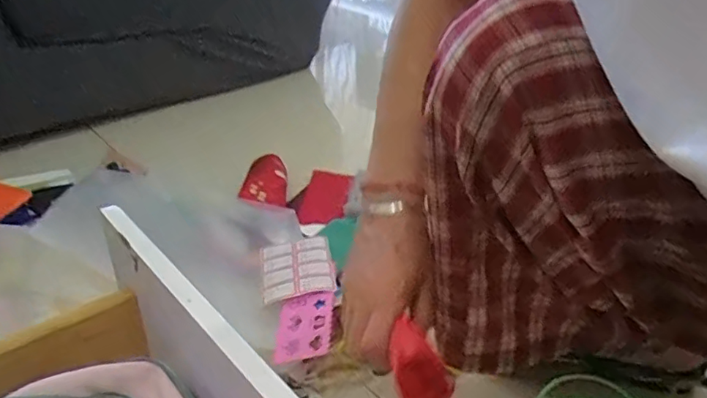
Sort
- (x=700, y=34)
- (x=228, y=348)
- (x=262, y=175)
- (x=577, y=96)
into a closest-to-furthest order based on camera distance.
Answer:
(x=700, y=34), (x=228, y=348), (x=577, y=96), (x=262, y=175)

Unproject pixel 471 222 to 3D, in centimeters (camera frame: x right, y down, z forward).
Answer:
(9.0, 1.8, 42.8)

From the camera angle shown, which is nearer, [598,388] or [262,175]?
[598,388]

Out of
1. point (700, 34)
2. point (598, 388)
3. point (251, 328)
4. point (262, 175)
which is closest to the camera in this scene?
point (700, 34)

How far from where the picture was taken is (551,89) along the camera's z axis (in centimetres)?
30.1

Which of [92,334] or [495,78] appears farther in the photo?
[92,334]

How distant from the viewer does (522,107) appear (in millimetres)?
304

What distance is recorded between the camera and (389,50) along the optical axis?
48.2cm

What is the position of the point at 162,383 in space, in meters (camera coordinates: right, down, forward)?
(-0.105, 0.101, 0.308)

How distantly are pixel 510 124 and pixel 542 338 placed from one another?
285mm

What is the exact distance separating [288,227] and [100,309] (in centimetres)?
43.4

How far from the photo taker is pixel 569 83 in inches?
11.82

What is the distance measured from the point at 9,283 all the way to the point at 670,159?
61.4cm

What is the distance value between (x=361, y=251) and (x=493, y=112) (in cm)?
18.1

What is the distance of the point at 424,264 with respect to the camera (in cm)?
43.5

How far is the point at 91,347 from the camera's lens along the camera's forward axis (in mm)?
341

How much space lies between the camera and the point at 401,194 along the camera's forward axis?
45.1 cm

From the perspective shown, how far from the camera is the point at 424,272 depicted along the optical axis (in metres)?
0.436

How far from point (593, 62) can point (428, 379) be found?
19.4 centimetres

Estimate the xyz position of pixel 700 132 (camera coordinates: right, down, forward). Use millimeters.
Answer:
(125, -24, 203)

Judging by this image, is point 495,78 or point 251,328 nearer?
point 495,78

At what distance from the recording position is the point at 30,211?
2.399ft

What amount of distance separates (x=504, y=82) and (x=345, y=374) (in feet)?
1.301
